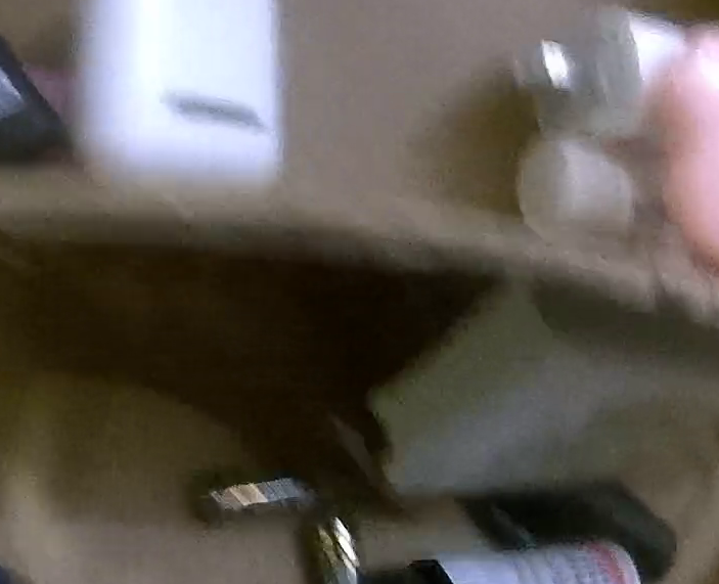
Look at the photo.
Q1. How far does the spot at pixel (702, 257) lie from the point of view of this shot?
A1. About 11.7 cm.

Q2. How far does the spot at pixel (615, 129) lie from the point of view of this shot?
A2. About 12.7 cm.

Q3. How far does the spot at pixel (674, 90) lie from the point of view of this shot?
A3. About 11.4 cm.

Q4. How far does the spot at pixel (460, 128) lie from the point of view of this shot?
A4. About 14.1 cm.

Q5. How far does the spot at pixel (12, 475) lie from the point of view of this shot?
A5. About 9.3 cm.

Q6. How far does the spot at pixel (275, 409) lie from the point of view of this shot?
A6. About 11.3 cm.

